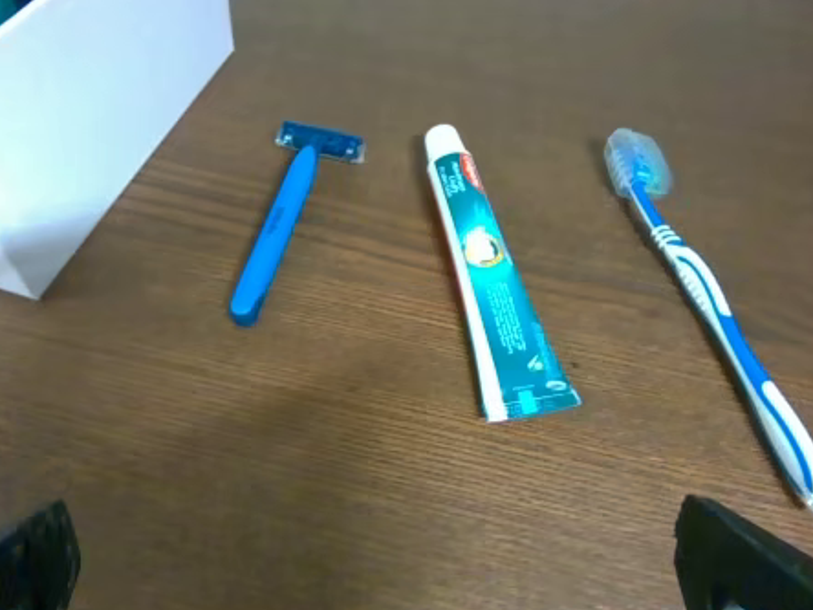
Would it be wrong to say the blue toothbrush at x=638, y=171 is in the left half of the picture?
yes

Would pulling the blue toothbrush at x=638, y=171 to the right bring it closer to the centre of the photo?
no

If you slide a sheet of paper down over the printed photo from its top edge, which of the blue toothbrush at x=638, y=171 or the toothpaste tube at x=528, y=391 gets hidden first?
the blue toothbrush

